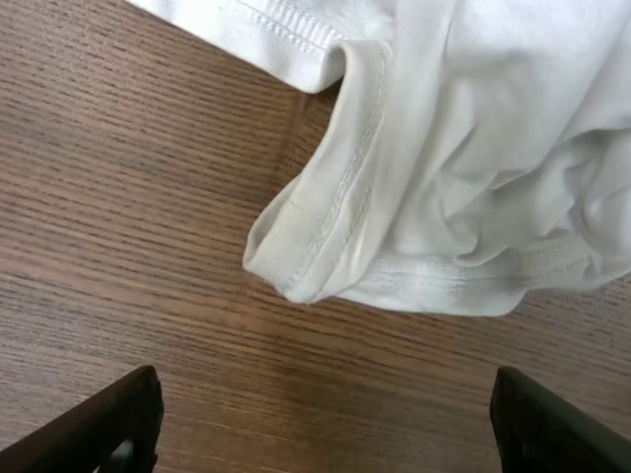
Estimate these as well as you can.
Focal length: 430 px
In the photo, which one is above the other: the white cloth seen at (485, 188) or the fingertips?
the white cloth seen at (485, 188)
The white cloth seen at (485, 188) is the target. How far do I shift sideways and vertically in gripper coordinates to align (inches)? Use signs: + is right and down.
(+1.9, -1.1)
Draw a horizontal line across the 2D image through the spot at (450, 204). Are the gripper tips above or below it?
below
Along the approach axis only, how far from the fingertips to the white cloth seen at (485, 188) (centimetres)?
5.2
